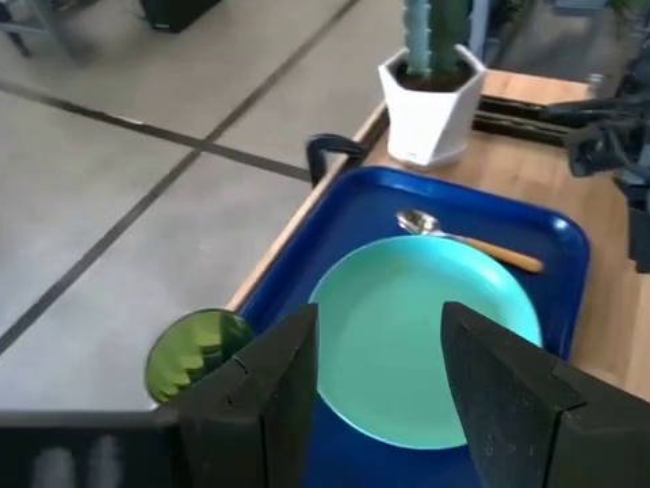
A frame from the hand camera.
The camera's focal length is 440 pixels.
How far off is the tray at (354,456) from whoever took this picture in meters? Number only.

0.436

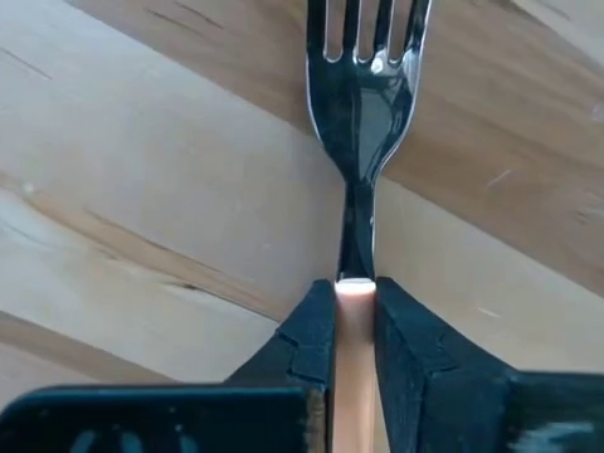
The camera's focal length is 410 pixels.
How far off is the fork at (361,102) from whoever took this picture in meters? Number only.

0.083

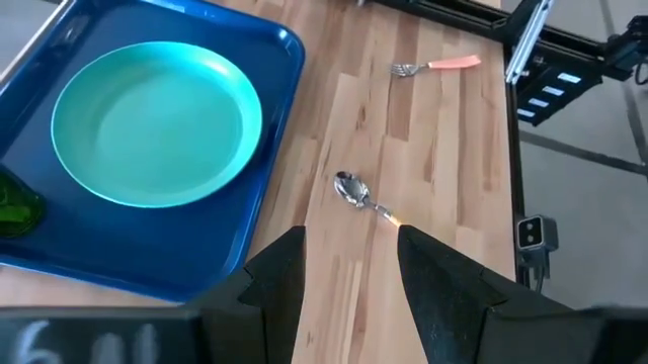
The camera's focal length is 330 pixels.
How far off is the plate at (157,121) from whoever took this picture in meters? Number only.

0.456

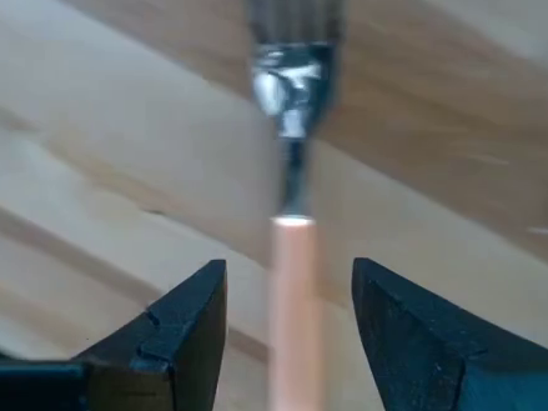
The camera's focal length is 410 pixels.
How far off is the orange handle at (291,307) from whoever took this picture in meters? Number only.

0.154

